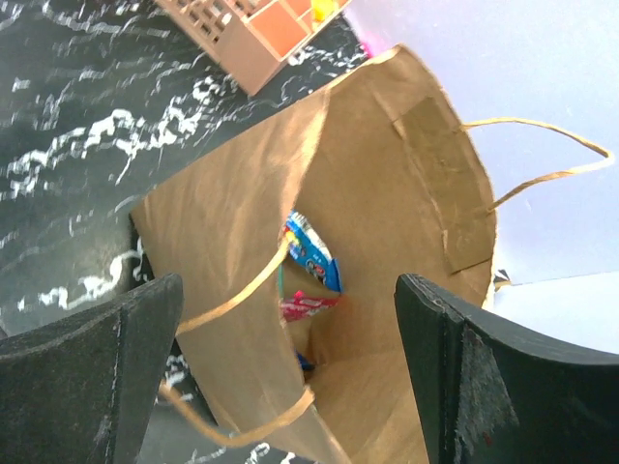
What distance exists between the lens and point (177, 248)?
28.8 centimetres

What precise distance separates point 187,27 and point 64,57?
0.545 ft

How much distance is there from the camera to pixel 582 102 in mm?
582

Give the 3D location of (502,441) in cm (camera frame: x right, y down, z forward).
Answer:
(3.8, 4.1, 7.5)

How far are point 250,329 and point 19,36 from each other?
439 mm

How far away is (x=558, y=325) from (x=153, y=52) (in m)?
0.727

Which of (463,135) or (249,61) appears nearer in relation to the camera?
(463,135)

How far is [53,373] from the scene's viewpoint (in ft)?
0.228

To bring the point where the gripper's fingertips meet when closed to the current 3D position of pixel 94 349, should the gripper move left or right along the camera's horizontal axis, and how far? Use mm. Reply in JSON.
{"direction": "left", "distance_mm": 40}

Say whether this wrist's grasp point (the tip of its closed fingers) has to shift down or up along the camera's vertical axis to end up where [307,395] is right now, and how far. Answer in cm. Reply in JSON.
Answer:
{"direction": "down", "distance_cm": 4.9}

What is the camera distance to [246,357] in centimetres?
20.8

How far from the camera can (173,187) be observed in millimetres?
329

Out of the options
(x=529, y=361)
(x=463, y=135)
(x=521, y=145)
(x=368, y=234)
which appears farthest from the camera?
(x=521, y=145)

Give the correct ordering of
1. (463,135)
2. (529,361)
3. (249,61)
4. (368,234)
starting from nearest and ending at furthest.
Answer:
(529,361) → (463,135) → (368,234) → (249,61)

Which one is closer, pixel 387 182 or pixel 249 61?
pixel 387 182

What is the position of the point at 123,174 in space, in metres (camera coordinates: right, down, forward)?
(-0.212, -0.069, 0.428)

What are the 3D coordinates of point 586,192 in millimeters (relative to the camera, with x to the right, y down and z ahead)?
(468, -73, 638)

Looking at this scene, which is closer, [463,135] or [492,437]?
[492,437]

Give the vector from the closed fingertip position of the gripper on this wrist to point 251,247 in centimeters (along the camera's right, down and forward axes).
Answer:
(-2.1, -1.1, 3.9)

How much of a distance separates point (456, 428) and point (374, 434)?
0.170 metres

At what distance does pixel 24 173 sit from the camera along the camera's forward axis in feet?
1.232

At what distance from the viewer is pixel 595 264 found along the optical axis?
682 millimetres

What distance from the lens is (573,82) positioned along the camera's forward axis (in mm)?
578

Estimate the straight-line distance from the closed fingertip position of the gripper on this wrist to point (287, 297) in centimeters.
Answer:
27.0

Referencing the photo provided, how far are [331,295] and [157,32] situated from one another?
16.06 inches

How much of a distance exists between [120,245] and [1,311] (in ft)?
0.384

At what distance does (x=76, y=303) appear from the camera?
37.4 cm
